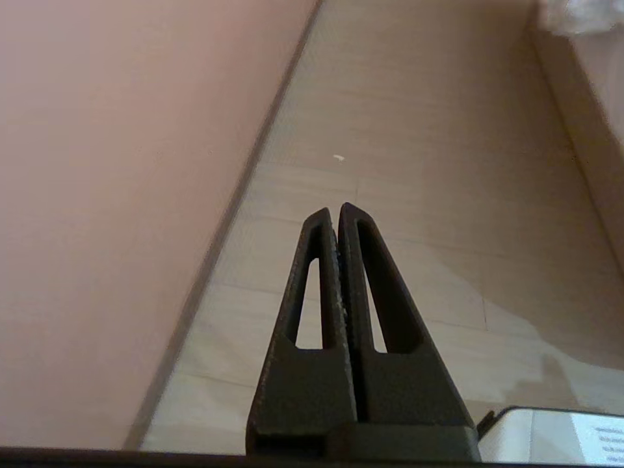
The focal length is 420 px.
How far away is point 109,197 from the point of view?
474 millimetres

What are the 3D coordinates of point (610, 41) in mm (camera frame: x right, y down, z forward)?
(568, -367, 829)

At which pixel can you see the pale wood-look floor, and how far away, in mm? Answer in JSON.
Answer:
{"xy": [402, 130], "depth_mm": 1231}

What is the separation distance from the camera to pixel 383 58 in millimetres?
1495

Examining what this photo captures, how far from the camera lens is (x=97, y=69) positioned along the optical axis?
41.6 centimetres

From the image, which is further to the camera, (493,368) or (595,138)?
(595,138)

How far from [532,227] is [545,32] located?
862 mm

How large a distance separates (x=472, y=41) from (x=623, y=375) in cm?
127.4

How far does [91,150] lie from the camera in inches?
16.80

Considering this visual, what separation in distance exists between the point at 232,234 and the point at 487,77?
3.442 ft

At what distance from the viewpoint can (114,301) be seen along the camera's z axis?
52.0 cm

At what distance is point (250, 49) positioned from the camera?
0.911 metres

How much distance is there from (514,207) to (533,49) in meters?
0.864

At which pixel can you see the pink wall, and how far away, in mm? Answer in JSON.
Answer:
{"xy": [43, 195], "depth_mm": 370}

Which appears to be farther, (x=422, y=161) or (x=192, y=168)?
(x=422, y=161)

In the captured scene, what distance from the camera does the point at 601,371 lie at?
78.7 cm

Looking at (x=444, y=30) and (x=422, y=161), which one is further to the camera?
(x=444, y=30)

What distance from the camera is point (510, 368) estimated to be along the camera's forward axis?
0.783m

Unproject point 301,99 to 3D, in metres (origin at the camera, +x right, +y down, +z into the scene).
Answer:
(-0.033, -0.410, 1.301)
